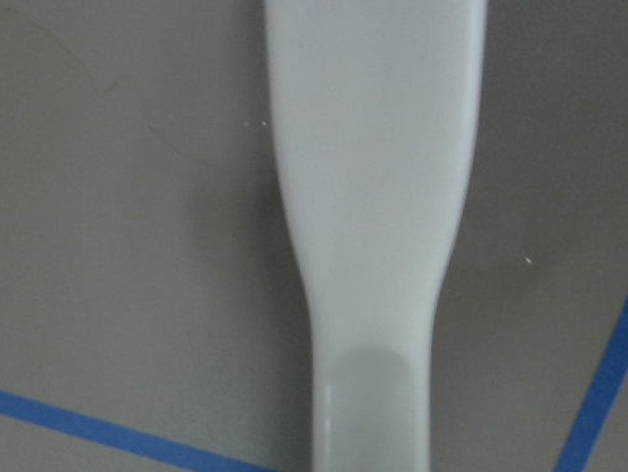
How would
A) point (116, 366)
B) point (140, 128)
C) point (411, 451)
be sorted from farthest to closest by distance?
point (116, 366) > point (140, 128) > point (411, 451)

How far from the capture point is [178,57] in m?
0.188

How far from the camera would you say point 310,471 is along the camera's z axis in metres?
0.224

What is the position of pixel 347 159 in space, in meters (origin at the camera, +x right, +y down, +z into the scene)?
(0.009, -0.021, 0.158)

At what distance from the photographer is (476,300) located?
202mm

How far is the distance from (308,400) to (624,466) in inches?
4.61

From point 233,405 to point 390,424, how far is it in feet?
0.264

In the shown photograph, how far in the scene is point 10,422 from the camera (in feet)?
0.748

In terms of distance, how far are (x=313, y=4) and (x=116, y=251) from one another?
0.110 meters

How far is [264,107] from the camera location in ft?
0.624

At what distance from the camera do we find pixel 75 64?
191mm

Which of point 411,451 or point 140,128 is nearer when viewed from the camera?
point 411,451

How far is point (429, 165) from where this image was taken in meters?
0.158

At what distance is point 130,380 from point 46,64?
116mm

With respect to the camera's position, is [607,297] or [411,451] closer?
[411,451]

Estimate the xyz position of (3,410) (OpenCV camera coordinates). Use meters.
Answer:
(-0.121, 0.068, 0.227)

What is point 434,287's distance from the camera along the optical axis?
165 millimetres

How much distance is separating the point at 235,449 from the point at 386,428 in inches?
3.46

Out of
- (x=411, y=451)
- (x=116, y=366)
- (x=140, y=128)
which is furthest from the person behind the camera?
(x=116, y=366)

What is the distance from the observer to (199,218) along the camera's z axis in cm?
20.2

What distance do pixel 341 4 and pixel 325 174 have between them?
0.150 feet

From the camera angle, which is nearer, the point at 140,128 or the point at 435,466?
the point at 140,128

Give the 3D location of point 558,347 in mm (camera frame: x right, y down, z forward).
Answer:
(85, 39, 204)
